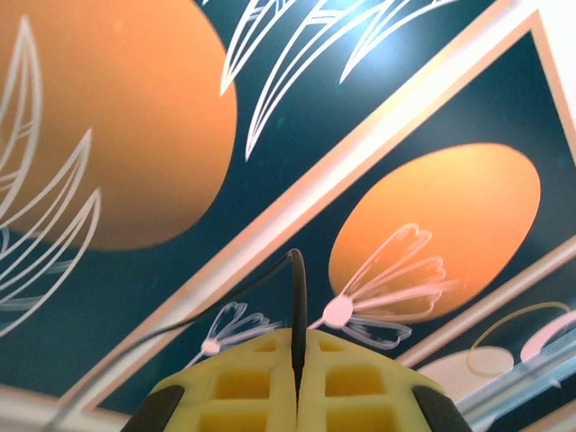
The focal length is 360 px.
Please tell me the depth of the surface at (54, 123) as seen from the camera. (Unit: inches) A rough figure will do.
10

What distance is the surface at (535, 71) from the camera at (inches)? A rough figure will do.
12

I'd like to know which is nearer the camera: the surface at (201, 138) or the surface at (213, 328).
surface at (201, 138)

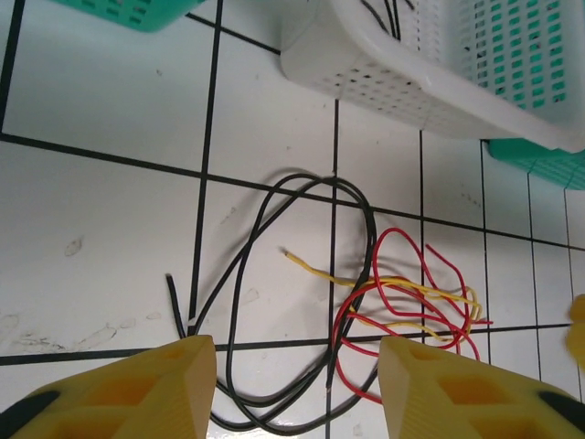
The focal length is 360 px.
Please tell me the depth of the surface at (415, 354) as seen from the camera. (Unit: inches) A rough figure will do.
3

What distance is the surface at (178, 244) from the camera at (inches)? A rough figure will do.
8

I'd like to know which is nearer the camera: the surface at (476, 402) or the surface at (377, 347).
surface at (476, 402)

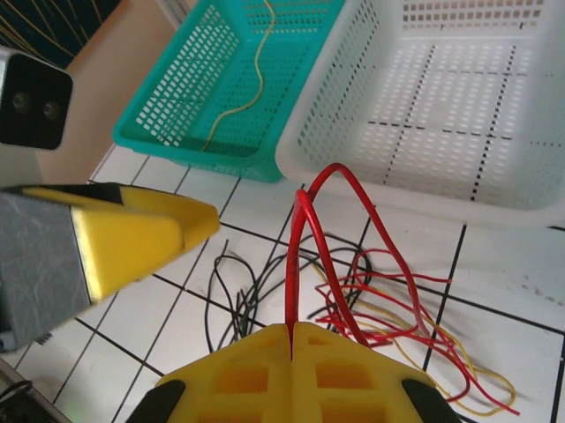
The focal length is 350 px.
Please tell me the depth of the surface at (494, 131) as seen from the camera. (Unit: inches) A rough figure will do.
16

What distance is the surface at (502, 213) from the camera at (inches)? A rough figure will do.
10

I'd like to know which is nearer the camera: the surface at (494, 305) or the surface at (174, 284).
surface at (494, 305)

